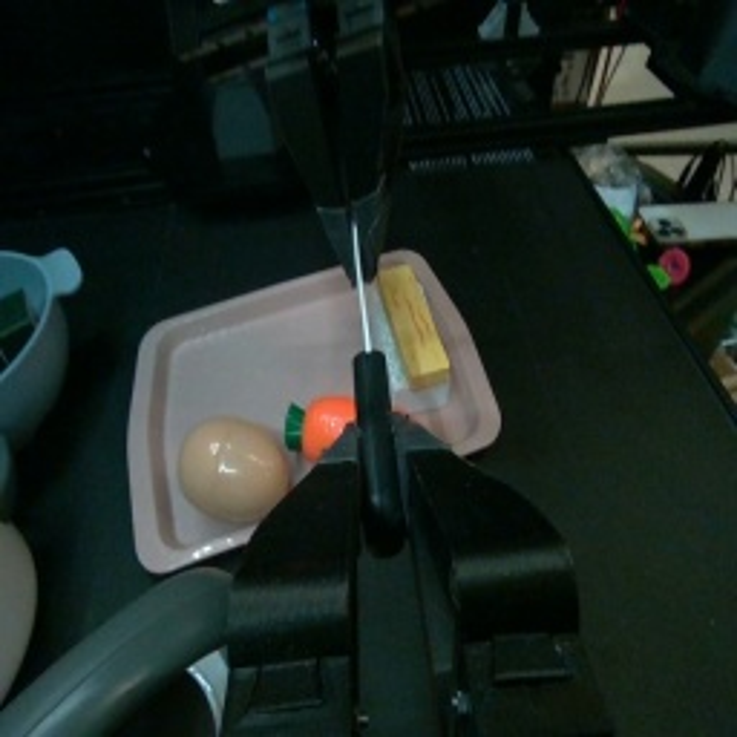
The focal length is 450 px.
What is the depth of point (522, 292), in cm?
39.8
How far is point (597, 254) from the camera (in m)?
0.420
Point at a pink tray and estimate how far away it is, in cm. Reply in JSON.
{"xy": [249, 358], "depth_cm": 37.0}
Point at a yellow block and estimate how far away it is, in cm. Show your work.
Position in the image: (424, 355)
Endpoints: (394, 267), (434, 385)
Size in pixels = sqrt((434 - 394)**2 + (385 - 267)**2) = 125 px
True size ~ 9.1 cm
Distance = focal length * true size / size in pixels = 450 * 9.1 / 125 = 32.8 cm
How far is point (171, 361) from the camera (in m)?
0.371
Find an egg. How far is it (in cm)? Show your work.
Position in the image: (231, 470)
Endpoints: (179, 470), (286, 470)
Size in pixels = 286 - 179 = 107 px
True size ~ 6.5 cm
Distance = focal length * true size / size in pixels = 450 * 6.5 / 107 = 27.3 cm
